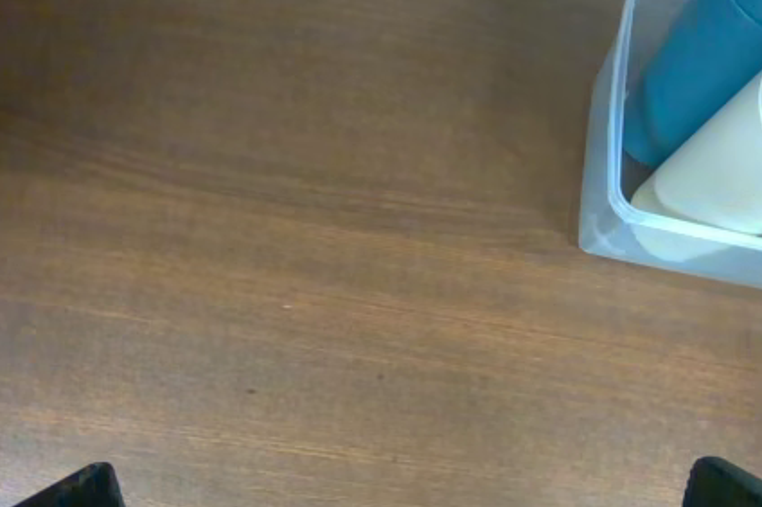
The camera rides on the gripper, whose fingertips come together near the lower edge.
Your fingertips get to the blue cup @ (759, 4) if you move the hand 18.2 cm right, 7.1 cm up and 26.5 cm forward.
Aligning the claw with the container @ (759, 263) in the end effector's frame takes 23.7 cm right and 8.8 cm down.
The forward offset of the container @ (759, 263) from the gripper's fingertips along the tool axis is 29.0 cm.
